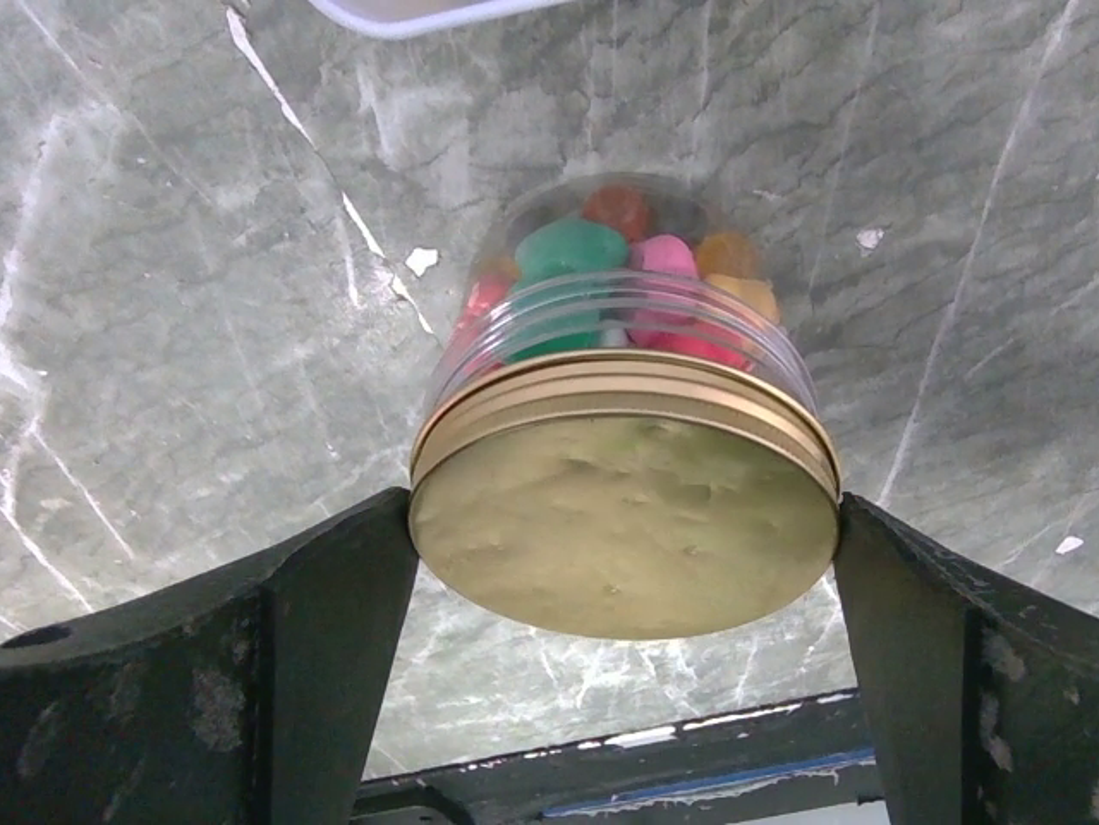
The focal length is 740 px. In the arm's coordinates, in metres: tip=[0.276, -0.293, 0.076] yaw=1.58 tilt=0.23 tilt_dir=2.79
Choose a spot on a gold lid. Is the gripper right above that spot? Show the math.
Gold lid: at (622, 516)
Spot straight below the gripper: (623, 504)
Gap right in the image ≈ 0.000 m
Gap up in the image ≈ 0.008 m
Image right, in the arm's axes = (cos(yaw), sin(yaw)) = (cos(1.58), sin(1.58)) = (-0.009, 1.000)
Image up, in the arm's axes = (-sin(yaw), cos(yaw)) = (-1.000, -0.009)
Move = gap right × image right + gap up × image up = 0.000 × (-0.009, 1.000) + 0.008 × (-1.000, -0.009) = (-0.008, 0.000) m
New position = tip + move = (0.276, -0.293) + (-0.008, 0.000) = (0.268, -0.293) m
Distance to move = √((-0.008)² + 0.000²) = 0.008 m
Lined up (within 0.02 m)? 0.008 < 0.02, so yes
